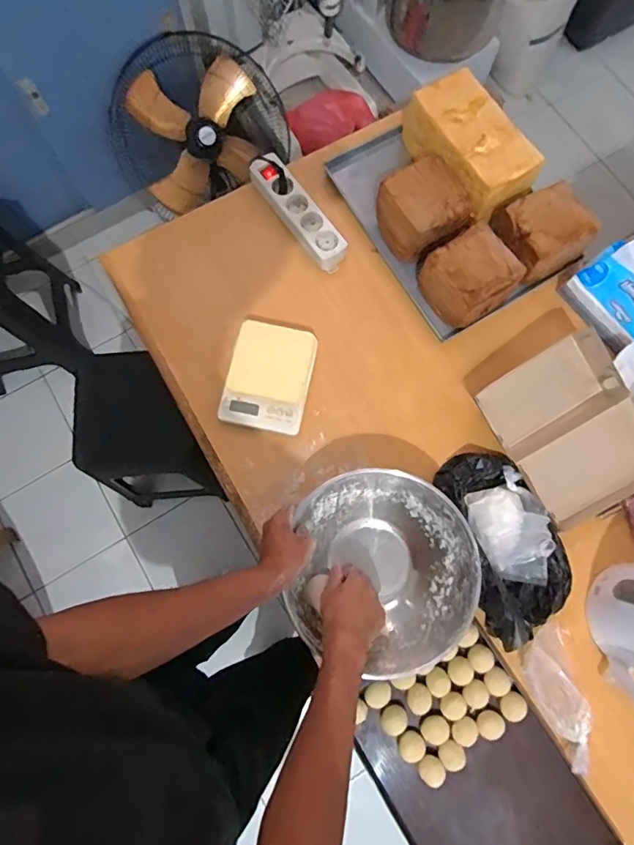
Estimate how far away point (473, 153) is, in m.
0.771
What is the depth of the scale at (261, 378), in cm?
76.8
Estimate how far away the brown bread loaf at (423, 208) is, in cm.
80.3
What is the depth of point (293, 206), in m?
0.814
